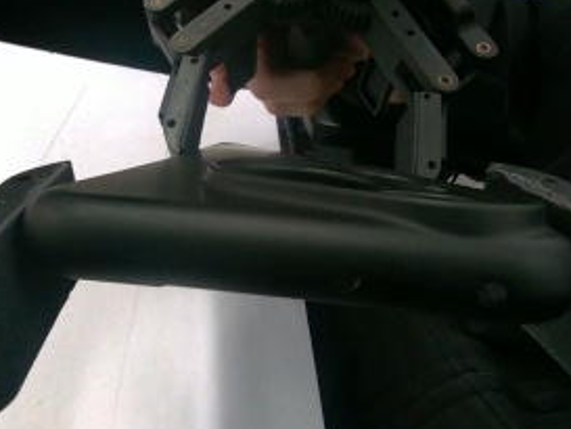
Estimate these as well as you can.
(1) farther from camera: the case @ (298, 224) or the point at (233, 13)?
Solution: the point at (233, 13)
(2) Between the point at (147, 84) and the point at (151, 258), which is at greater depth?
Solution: the point at (147, 84)
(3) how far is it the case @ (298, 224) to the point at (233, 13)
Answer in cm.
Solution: 12.9 cm
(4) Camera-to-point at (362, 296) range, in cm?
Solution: 7.2 cm
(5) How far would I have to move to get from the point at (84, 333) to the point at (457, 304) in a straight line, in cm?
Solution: 22.3 cm
